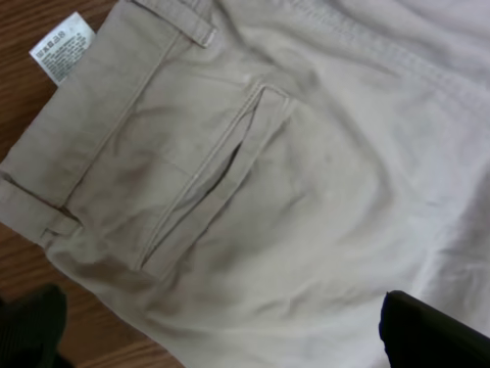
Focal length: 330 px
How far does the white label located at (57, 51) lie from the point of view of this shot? About 7.6 in
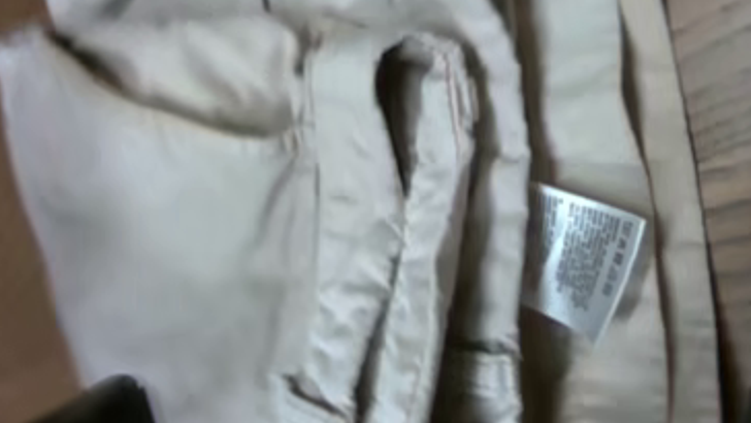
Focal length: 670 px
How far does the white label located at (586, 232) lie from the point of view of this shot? About 7.6 in
